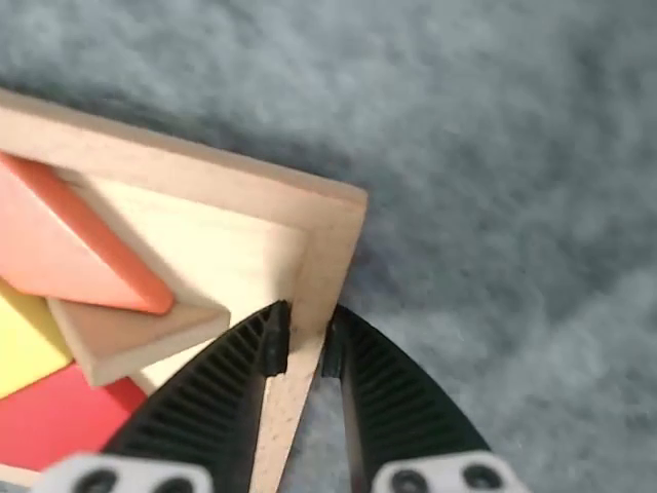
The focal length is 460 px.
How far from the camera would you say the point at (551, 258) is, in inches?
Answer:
The camera is 4.8 in from the point at (551, 258).
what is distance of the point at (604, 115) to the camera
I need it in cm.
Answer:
Maybe 10.5 cm.
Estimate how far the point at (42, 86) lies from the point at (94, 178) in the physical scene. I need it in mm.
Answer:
~23 mm
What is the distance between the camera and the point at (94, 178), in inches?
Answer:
The depth is 4.4 in.
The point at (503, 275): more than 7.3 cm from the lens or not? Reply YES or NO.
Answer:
YES
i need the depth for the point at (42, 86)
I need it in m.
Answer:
Depth: 0.105 m.
